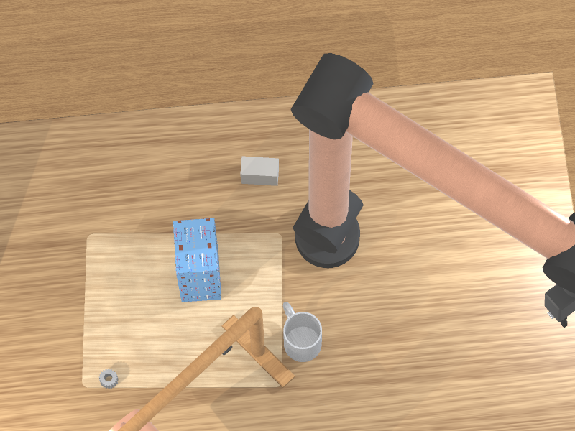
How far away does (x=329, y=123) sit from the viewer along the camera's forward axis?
10.175 ft

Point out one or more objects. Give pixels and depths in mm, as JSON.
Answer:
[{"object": "gear", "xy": [106, 375], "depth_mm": 3686}, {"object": "box", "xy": [197, 259], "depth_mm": 3585}]

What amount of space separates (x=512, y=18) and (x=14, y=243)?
160.4 cm

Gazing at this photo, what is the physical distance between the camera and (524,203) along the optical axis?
315.5 centimetres

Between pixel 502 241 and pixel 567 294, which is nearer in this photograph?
pixel 567 294

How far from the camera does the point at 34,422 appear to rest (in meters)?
3.675

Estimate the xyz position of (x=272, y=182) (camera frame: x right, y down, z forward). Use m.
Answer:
(-0.027, -0.061, 3.805)

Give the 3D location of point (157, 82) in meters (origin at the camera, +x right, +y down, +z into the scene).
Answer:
(-0.306, -0.314, 4.847)

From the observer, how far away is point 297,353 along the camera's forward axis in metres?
3.660

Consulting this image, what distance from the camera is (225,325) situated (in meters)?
3.717

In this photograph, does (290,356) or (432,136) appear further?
(290,356)

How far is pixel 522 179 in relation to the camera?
12.533ft

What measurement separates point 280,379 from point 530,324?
0.465 m

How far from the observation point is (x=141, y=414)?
3.412 m

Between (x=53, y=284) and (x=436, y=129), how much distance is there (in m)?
0.770

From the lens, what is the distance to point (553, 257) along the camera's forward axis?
124.93 inches

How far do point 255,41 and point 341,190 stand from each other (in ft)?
4.850

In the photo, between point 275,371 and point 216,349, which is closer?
point 216,349
